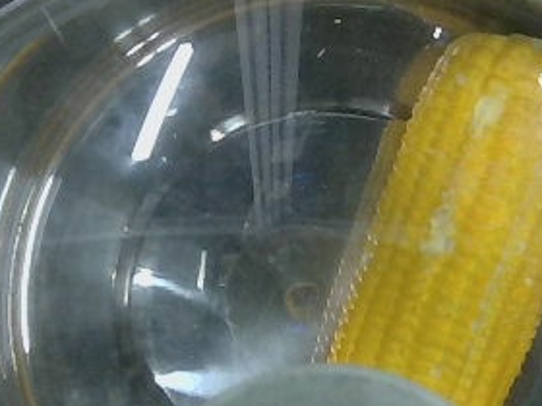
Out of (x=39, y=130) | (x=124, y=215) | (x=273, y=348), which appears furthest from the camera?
(x=273, y=348)

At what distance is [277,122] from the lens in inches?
10.29

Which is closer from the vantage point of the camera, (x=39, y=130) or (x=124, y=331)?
(x=39, y=130)

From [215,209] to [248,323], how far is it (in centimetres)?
3.8

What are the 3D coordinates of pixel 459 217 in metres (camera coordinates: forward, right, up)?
(0.224, 0.047, -0.004)

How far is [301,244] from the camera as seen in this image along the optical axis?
278 mm

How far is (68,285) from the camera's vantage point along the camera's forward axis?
0.248m

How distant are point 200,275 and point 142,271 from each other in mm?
18

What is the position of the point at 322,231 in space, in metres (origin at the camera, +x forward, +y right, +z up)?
(0.278, 0.016, -0.009)

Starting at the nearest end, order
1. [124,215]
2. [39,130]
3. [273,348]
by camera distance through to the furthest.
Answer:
[39,130] → [124,215] → [273,348]

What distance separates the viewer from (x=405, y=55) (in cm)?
24.8

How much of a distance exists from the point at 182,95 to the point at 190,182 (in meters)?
0.030

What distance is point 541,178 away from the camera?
222 millimetres

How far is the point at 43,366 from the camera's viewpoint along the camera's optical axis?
0.797 ft

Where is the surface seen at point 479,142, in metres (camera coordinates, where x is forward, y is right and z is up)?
(0.223, 0.051, 0.015)

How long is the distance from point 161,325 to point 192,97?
0.070 m

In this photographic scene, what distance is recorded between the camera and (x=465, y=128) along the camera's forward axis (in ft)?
0.739

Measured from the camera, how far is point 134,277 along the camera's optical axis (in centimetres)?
26.3

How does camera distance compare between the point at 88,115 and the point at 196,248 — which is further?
the point at 196,248

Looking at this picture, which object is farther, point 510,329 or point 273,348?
point 273,348

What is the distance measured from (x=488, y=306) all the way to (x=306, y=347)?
73 mm

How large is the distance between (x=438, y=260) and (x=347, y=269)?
0.171ft

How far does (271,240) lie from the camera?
0.906 ft
